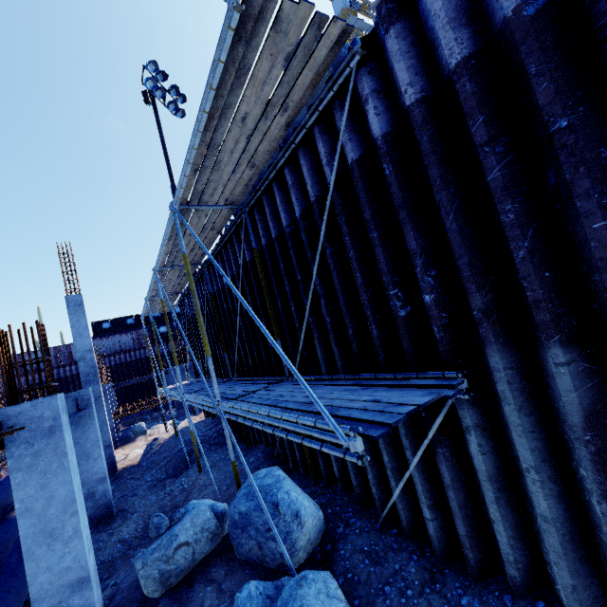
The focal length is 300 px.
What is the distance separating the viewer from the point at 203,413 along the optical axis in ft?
52.5

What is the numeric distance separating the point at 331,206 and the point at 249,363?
5.55 meters

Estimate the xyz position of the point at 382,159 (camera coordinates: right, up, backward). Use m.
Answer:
(0.95, 1.72, -3.64)

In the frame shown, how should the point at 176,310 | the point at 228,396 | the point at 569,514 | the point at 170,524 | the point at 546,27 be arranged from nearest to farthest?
the point at 546,27, the point at 569,514, the point at 228,396, the point at 170,524, the point at 176,310

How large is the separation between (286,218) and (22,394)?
479cm

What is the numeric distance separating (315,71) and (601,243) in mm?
3522

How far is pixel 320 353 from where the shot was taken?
5.48 metres

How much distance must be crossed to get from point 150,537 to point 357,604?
505 centimetres

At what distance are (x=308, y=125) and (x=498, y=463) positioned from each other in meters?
4.91

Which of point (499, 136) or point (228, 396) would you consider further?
point (228, 396)

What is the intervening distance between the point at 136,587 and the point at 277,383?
4003 millimetres

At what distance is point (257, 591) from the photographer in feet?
12.3

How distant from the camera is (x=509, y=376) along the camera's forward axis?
2895 millimetres

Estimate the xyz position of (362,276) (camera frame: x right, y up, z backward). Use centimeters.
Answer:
(84, 38, -429)

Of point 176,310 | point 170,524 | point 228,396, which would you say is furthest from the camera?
point 176,310

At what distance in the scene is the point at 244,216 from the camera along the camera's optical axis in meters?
7.02

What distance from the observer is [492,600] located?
3240 millimetres

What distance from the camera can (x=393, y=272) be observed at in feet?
12.6

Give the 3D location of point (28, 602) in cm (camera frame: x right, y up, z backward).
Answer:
(-492, -536, -544)

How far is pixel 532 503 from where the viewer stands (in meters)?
2.93

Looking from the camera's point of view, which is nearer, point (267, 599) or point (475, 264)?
point (475, 264)

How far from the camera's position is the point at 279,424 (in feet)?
11.4

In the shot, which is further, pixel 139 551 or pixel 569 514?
pixel 139 551
